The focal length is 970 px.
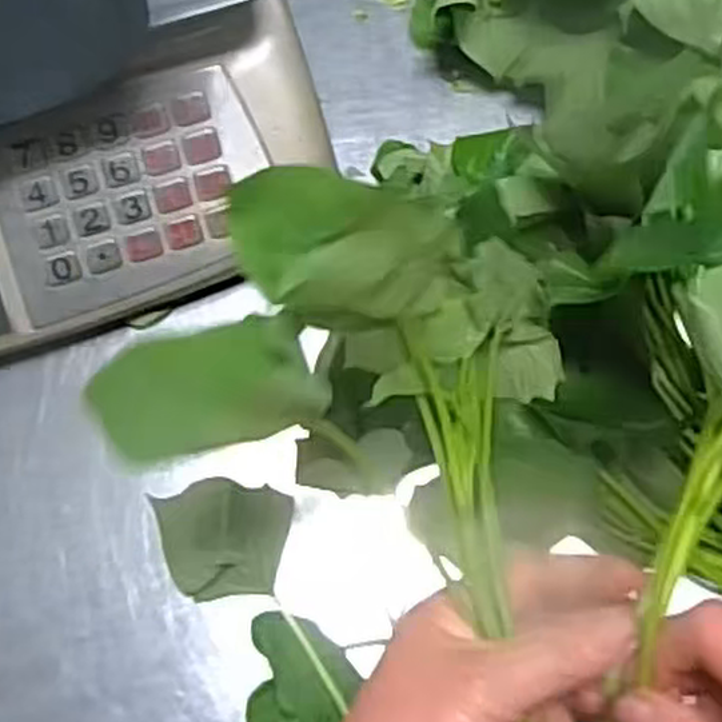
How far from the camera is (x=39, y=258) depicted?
0.475 metres

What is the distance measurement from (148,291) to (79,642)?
0.166m

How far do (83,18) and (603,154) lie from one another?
23.0 cm

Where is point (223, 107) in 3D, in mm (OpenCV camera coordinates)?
(-68, -126, 464)

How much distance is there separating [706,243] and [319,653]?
24.9 centimetres

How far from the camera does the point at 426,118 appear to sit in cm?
53.2

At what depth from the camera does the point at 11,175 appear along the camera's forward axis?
460 mm

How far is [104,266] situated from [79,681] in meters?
0.191

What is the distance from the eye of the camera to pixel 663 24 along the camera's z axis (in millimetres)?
449

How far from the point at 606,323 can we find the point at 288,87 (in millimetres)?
193

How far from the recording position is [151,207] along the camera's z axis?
18.71 inches

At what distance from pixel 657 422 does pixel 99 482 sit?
269 mm

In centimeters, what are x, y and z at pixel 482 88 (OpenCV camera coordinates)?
(6.9, -15.6, 53.4)

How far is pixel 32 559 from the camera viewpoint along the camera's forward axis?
0.485 metres

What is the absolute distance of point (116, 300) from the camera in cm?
49.0

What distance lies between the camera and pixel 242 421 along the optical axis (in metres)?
0.334

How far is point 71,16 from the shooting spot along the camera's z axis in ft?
1.304

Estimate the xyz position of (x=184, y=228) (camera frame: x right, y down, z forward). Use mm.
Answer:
(-89, -68, 480)
